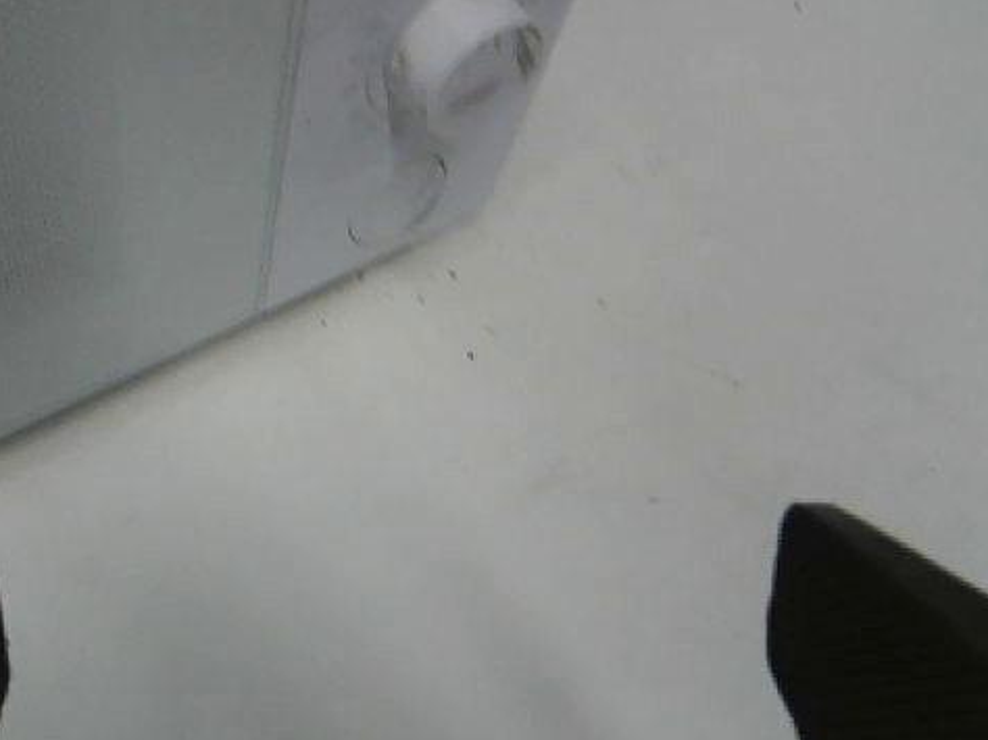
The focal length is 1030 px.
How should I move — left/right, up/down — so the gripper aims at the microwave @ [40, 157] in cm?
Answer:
7.0cm to the left and 4.0cm up.
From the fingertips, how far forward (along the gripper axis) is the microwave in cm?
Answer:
About 11.5cm.
